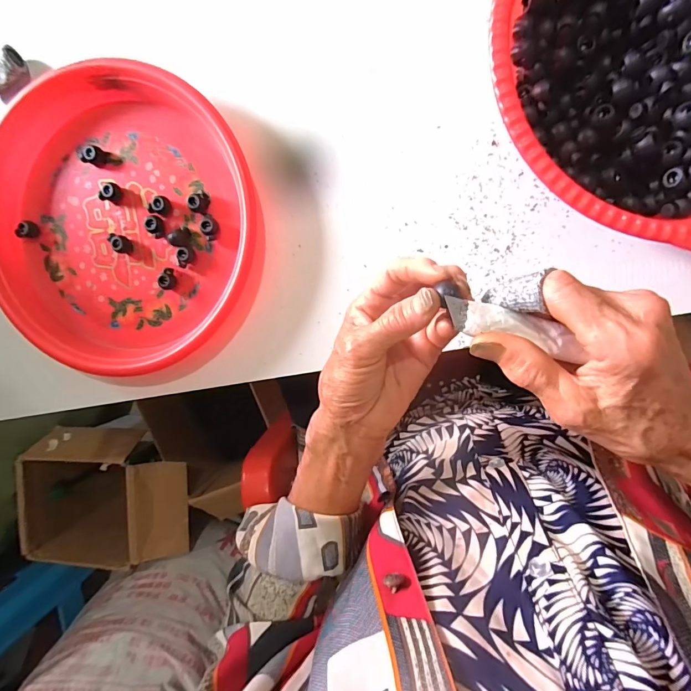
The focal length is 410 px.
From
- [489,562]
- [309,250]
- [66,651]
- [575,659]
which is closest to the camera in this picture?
[575,659]

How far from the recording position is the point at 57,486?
0.755 metres

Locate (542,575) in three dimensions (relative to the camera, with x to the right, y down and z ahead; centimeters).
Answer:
(10.8, 12.6, 22.4)

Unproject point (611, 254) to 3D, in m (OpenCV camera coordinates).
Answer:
(0.208, -0.071, 0.320)

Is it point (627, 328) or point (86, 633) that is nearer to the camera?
point (627, 328)

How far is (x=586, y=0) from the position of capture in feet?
0.826

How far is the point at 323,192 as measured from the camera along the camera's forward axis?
0.345 metres

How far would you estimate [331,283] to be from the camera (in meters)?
0.351

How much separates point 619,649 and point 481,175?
30.5cm

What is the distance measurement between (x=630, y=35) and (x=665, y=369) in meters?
0.220

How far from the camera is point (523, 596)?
0.218 m

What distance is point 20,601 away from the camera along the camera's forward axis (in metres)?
0.788

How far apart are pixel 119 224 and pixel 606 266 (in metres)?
0.414

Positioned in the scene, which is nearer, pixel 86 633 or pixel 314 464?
pixel 314 464

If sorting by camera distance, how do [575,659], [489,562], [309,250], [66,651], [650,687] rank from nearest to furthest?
[650,687], [575,659], [489,562], [309,250], [66,651]

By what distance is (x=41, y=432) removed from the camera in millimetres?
784

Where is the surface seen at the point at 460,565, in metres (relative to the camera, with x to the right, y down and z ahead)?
(0.070, 0.134, 0.249)

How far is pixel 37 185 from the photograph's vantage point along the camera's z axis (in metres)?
0.373

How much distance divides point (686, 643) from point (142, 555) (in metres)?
0.734

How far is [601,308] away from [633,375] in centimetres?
3.3

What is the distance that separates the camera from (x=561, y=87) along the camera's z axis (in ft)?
0.888

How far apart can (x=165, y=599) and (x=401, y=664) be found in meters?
0.578

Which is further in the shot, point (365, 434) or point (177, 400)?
point (177, 400)
